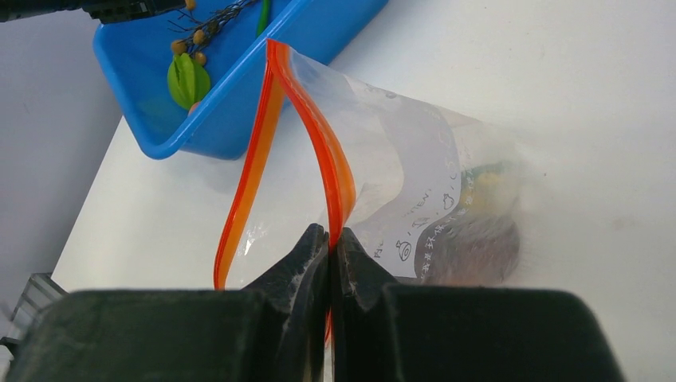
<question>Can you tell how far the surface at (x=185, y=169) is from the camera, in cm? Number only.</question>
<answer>54.2</answer>
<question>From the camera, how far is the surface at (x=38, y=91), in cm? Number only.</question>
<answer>56.6</answer>
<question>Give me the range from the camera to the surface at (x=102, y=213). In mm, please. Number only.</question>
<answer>605</answer>
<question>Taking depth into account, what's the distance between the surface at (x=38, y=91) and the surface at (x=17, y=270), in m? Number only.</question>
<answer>0.329</answer>
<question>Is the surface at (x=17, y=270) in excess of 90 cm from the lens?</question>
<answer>no</answer>
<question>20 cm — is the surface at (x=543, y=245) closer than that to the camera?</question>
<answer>no</answer>
